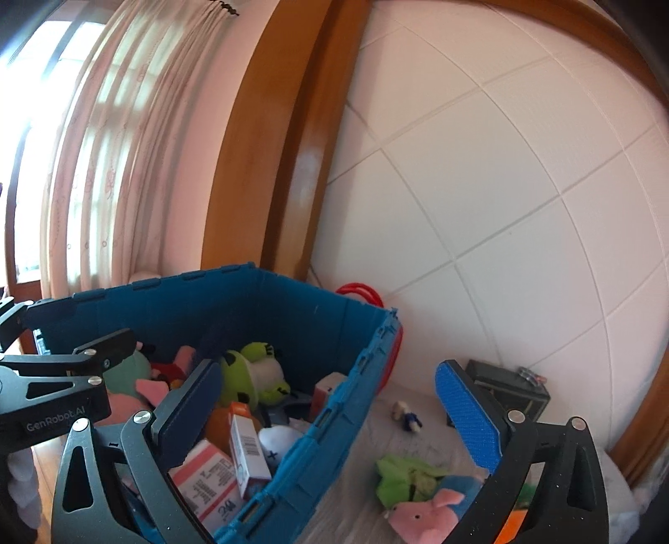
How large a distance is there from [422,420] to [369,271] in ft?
1.529

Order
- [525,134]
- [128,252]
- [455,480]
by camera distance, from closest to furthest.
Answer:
1. [455,480]
2. [525,134]
3. [128,252]

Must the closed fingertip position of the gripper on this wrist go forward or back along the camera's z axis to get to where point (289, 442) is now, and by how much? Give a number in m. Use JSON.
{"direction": "forward", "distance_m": 0.111}

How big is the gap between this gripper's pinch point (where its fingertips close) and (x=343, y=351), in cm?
48.5

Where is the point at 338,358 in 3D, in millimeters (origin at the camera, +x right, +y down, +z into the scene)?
(22, 175, 604)

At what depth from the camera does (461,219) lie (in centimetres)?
64.1

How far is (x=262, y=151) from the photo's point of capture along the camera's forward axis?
706 mm

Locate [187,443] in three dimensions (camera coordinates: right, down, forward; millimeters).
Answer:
(-51, 56, 69)

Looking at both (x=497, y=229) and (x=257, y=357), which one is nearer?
(x=257, y=357)

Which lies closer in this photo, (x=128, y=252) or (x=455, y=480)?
(x=455, y=480)

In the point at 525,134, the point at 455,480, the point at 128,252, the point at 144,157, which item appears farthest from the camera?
the point at 128,252

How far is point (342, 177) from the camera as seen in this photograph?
771mm

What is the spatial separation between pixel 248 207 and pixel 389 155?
0.464 meters

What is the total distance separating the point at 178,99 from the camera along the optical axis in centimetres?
94.3

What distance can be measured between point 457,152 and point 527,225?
29.0cm

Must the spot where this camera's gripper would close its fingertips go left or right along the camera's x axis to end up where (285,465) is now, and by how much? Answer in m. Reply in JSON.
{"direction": "left", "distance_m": 0.031}

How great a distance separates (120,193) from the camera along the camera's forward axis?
85.0 centimetres

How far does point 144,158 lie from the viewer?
0.897 metres

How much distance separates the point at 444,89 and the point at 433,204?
1.329ft

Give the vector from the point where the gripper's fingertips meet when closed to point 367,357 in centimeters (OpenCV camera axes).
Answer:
(4.7, 5.4, 18.7)

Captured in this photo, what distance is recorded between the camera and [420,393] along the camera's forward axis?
0.742 metres

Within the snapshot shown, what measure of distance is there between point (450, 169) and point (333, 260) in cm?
46.5

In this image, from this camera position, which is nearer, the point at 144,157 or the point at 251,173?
the point at 251,173

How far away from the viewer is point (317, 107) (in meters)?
0.659

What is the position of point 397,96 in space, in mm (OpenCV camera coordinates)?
(220, -609, 648)

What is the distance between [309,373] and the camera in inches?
24.82

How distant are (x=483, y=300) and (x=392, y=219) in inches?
14.04
